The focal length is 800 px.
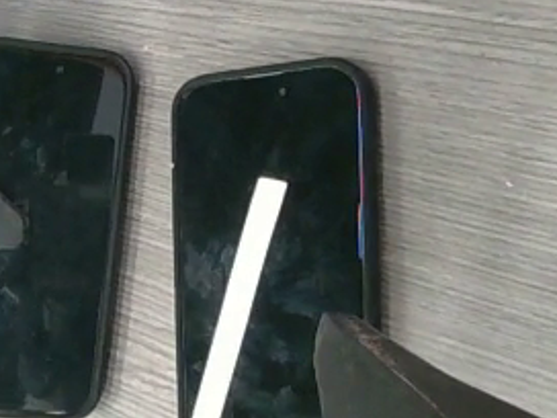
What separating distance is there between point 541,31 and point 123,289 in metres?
0.176

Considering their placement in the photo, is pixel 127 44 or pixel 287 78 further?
pixel 127 44

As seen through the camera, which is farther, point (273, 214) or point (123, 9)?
point (123, 9)

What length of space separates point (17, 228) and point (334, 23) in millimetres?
137

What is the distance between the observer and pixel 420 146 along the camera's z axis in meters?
0.278

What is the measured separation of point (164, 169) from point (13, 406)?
0.394 feet

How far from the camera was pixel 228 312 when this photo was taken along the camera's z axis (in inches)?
11.49

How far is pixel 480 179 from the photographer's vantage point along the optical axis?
271 millimetres

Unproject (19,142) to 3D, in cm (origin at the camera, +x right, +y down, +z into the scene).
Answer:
(-10.8, -2.8, 32.5)

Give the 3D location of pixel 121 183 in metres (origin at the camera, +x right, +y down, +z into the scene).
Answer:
(-0.063, -0.010, 0.317)

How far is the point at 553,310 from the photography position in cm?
26.3

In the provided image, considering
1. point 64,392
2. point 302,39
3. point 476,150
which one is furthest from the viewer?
point 64,392

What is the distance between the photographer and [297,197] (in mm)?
281

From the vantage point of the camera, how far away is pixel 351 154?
274mm

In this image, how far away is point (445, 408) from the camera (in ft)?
0.328

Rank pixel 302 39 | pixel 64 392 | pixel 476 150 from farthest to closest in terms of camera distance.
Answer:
pixel 64 392, pixel 302 39, pixel 476 150

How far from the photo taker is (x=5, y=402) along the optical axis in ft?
1.066

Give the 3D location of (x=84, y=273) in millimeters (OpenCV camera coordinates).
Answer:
(-79, 26, 319)

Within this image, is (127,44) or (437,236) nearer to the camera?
(437,236)

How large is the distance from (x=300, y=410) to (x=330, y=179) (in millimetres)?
80

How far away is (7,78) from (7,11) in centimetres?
3.8

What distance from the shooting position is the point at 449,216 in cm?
27.5

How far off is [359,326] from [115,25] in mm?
225
